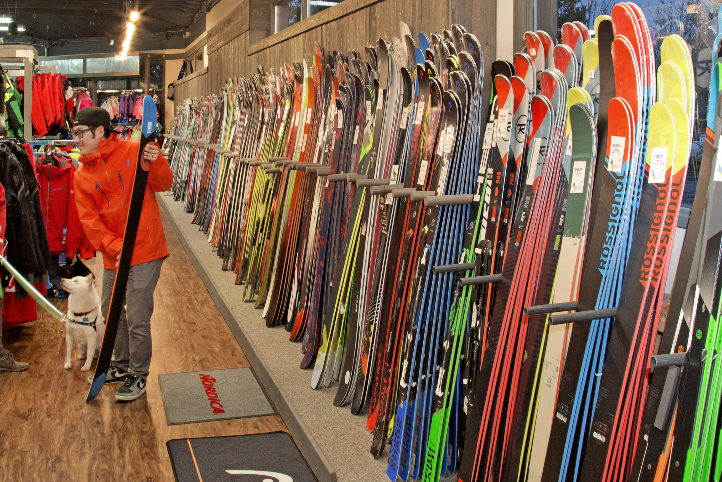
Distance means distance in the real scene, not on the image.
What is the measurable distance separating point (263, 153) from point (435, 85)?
323cm

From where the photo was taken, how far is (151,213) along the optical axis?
376 cm

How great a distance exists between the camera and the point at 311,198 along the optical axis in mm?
4417

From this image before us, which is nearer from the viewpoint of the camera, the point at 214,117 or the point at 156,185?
the point at 156,185

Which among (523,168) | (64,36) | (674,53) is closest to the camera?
(674,53)

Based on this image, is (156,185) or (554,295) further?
(156,185)

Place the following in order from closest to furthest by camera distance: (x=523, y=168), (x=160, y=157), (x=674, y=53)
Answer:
(x=674, y=53) → (x=523, y=168) → (x=160, y=157)

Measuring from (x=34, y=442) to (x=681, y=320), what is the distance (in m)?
2.77

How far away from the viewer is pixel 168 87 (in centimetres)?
2016

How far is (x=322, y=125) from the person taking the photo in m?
4.63

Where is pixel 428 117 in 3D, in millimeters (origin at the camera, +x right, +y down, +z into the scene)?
(271, -500, 3099)

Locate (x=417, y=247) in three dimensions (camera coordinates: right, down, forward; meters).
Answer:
(0.22, 0.03, 2.94)

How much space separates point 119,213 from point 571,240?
2489 mm

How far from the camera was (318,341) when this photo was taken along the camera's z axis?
13.1 feet

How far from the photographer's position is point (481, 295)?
8.72ft

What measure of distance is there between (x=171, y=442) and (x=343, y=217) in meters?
1.41

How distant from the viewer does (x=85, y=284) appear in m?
4.20

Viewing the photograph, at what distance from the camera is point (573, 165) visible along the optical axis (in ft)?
6.92

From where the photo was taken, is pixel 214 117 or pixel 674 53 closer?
pixel 674 53

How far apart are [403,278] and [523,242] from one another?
76 centimetres

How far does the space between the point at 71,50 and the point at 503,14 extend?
923 inches

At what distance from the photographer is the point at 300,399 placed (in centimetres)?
353

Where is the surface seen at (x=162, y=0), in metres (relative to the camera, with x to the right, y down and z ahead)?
(-4.16, -5.03, 15.61)
